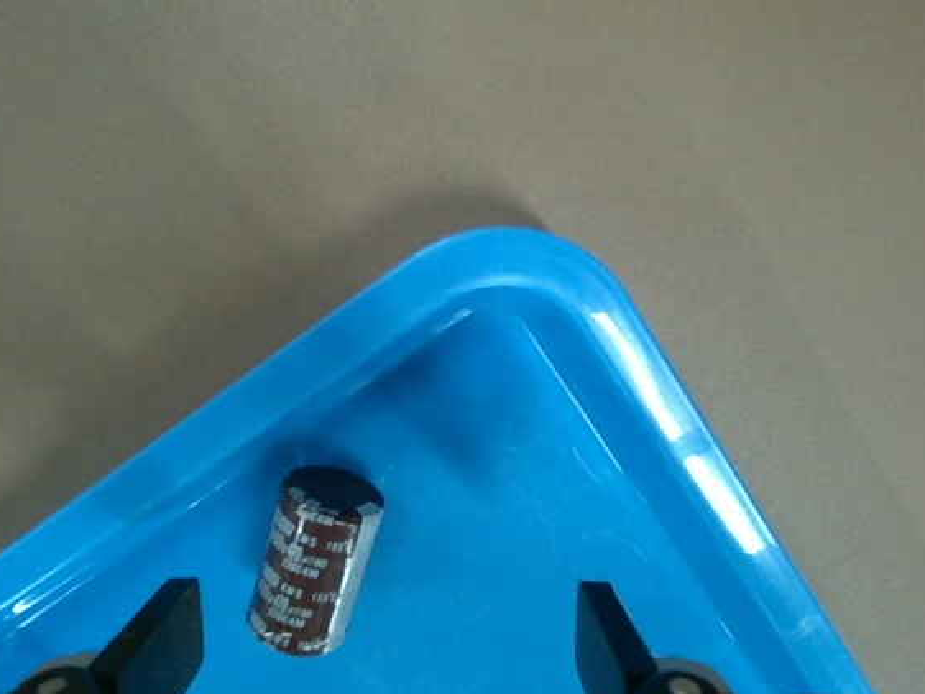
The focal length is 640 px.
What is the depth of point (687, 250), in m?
0.178
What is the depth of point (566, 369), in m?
0.181
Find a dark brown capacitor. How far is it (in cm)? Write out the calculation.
Location: (312, 561)
Edges: (288, 654), (341, 469)
Size in pixels = sqrt((341 - 288)^2 + (654 - 469)^2) = 192 px
Actual size: about 5.3 cm
Depth = focal length * actual size / size in pixels = 640 * 5.3 / 192 = 17.7 cm
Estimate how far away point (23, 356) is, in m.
0.186
